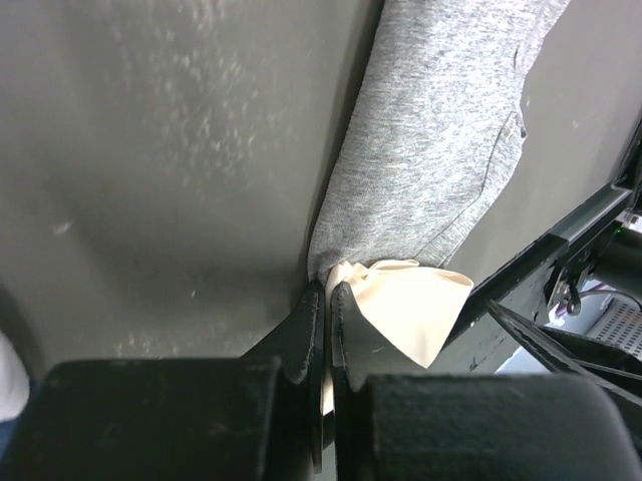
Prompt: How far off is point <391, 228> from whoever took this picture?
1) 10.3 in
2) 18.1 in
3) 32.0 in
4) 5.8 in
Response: 4

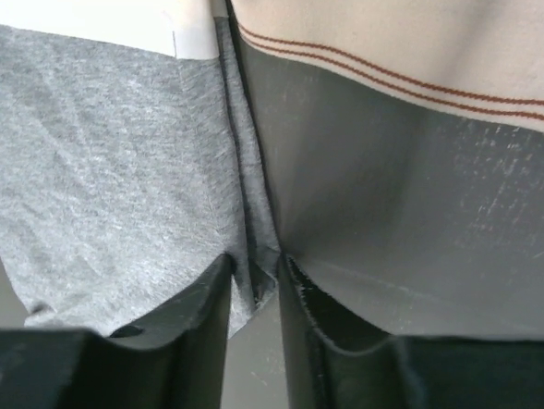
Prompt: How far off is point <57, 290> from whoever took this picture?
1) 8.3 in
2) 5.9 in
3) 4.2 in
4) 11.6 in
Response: 1

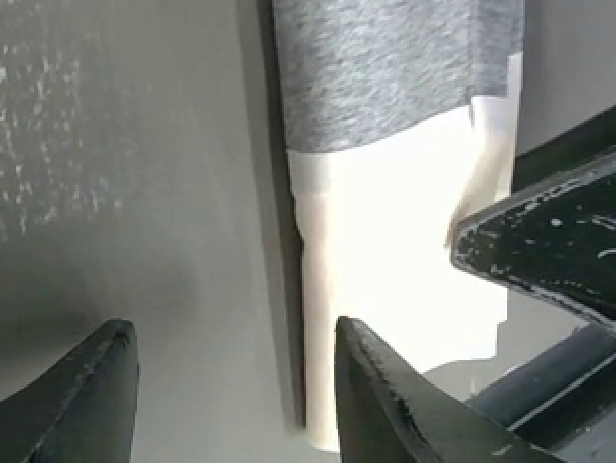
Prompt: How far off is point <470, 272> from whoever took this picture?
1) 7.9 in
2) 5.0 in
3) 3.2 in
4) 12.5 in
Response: 1

